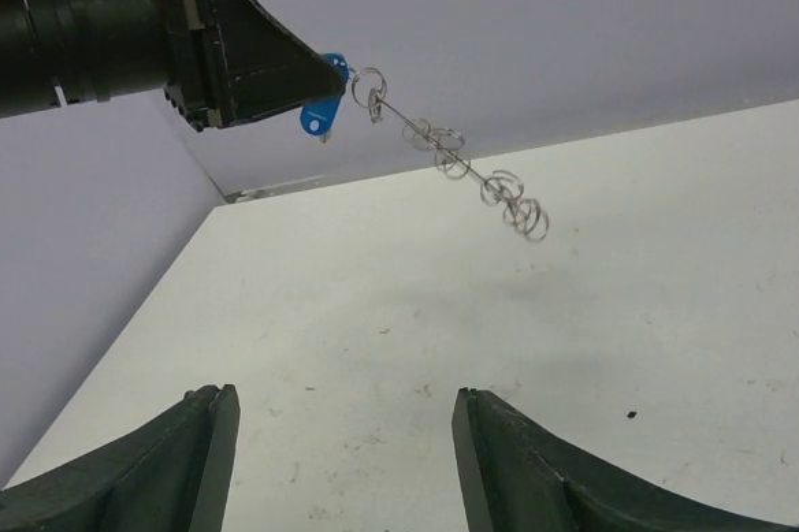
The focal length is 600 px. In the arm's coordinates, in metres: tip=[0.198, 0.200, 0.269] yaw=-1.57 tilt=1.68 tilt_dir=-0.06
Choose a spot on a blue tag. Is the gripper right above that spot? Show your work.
Blue tag: pixel (318, 116)
Where the gripper would land: below the image
Offset right in the image ≈ -0.033 m
Offset up in the image ≈ 0.250 m
Image right, in the arm's axes = (cos(yaw), sin(yaw)) = (cos(-1.57), sin(-1.57)) = (0.001, -1.000)
Image up, in the arm's axes = (-sin(yaw), cos(yaw)) = (1.000, 0.001)
Move = offset right × image right + offset up × image up = -0.033 × (0.001, -1.000) + 0.250 × (1.000, 0.001) = (0.250, 0.033) m
Target = tip + move = (0.198, 0.200) + (0.250, 0.033) = (0.448, 0.233) m
Length of the move = √(0.250² + 0.033²) = 0.252 m
Lined up (within 0.02 m)? 0.252 ≥ 0.02, so no
